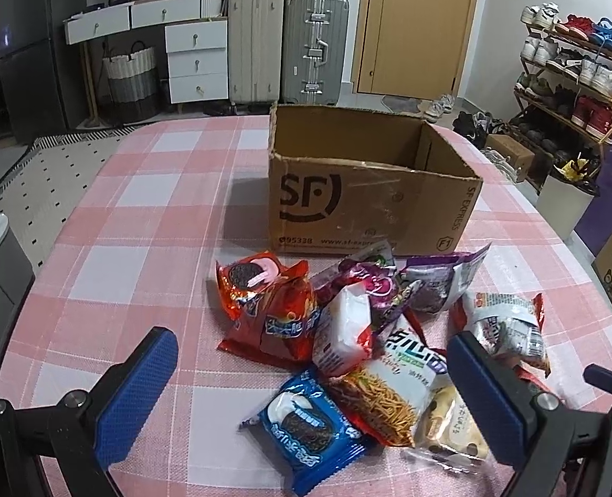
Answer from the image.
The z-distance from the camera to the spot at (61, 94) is 1.302 m.
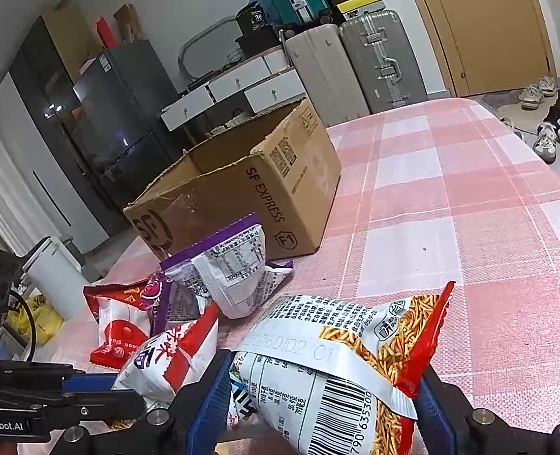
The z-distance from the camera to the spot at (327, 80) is 1.754 m.
